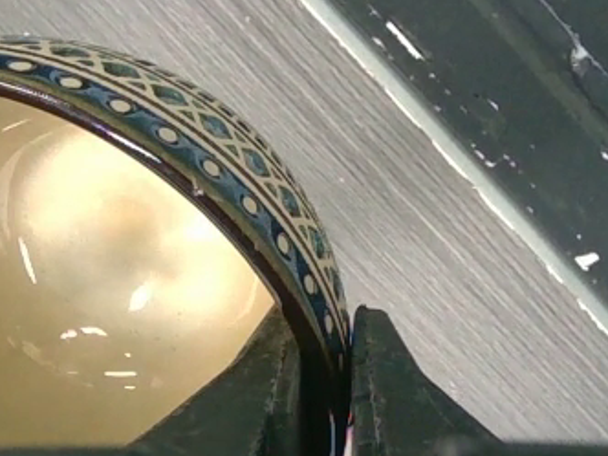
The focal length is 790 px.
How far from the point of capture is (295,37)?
0.307 m

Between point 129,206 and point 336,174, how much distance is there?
170 mm

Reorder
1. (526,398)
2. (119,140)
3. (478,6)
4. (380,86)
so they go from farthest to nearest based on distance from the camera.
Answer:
(526,398) → (380,86) → (478,6) → (119,140)

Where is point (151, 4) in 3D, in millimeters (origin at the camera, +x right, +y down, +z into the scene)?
(-64, -94, 332)

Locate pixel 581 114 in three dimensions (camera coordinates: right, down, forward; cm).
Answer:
(9.5, -3.9, 26.7)

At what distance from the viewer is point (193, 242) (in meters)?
0.174

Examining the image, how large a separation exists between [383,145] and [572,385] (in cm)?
13.1

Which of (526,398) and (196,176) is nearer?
(196,176)

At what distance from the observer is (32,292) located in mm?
181

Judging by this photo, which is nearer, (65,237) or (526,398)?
(65,237)

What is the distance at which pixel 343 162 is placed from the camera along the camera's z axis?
1.079 feet

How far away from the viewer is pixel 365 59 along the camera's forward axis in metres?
0.297

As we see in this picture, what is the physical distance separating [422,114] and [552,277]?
8.3cm

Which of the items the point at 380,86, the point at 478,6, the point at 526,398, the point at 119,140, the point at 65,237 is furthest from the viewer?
the point at 526,398

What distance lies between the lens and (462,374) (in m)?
0.362

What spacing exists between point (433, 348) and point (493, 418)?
1.77 inches

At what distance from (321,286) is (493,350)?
0.792 ft

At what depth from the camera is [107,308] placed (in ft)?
0.604

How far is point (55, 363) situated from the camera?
18.3 cm

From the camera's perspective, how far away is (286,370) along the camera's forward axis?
10.4cm

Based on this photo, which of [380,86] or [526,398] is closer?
[380,86]

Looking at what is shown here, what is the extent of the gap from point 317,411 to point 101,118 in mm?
49

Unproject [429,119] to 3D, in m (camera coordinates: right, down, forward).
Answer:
(0.048, -0.041, 0.299)
